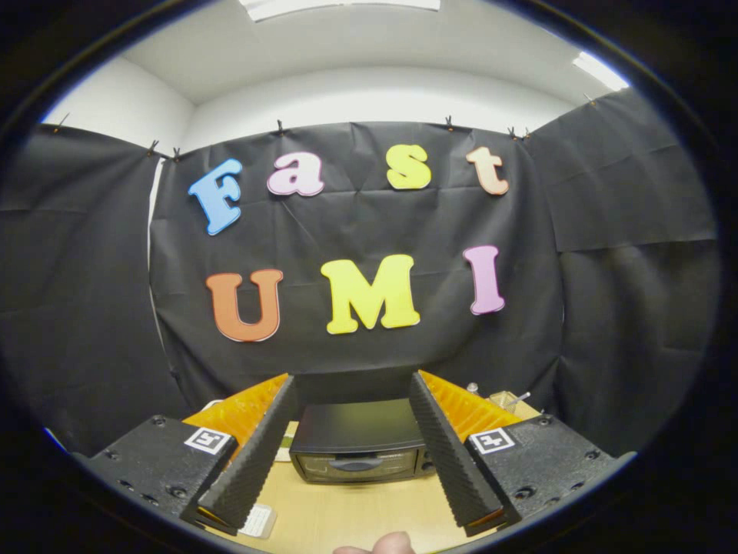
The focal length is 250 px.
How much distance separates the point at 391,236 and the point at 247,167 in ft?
2.513

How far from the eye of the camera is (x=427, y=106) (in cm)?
110.8

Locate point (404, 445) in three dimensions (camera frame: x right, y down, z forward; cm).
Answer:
(7.8, 38.7, 39.7)

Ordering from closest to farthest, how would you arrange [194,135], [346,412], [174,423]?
[174,423] → [346,412] → [194,135]

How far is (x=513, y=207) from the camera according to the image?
3.290ft

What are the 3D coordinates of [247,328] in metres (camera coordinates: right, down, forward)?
(-0.463, 0.221, 0.863)

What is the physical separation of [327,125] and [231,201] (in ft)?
2.047

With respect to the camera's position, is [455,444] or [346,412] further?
[346,412]

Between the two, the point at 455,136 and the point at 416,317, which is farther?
the point at 455,136

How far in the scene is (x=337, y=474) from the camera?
378mm

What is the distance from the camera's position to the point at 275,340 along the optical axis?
0.870 m

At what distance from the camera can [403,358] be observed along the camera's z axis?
892 millimetres

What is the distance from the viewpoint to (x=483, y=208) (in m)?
1.030

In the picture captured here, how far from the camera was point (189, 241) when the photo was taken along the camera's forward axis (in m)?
0.894

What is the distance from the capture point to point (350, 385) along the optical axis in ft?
2.828

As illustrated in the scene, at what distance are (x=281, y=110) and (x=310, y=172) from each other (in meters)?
0.608

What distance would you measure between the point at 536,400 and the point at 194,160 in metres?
2.231
